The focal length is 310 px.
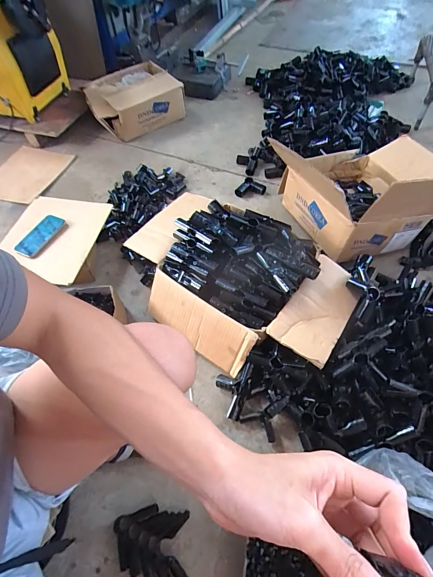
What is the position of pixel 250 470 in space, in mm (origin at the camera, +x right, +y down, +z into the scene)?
(24, 129, 223)

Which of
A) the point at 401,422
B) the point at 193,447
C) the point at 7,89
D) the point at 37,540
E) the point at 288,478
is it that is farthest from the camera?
the point at 7,89

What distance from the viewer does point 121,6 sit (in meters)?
1.532

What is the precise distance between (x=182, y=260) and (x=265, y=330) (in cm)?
26.4

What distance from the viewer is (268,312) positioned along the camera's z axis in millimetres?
697

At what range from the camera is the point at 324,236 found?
0.893 metres

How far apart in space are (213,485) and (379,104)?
182.3 cm

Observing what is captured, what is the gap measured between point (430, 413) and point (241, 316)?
0.413 metres

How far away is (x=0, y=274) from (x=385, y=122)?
1.444 metres

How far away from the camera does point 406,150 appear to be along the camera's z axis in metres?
0.975

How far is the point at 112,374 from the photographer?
0.922 feet

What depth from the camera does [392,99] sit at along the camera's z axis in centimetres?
157.1

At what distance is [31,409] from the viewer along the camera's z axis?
1.242 ft

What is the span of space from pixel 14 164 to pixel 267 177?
102.1cm

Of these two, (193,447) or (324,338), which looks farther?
(324,338)

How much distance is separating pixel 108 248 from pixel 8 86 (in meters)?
0.818

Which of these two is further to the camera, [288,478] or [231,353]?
[231,353]

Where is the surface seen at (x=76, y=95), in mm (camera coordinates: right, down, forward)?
(-665, -918, 1497)

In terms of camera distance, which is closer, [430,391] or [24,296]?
[24,296]

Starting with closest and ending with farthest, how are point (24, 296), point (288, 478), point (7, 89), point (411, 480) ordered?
point (288, 478), point (24, 296), point (411, 480), point (7, 89)

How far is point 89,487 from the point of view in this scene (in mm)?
647

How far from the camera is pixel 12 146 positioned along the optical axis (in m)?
1.373

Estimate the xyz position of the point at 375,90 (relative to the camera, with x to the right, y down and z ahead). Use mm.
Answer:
(767, -960, 1523)
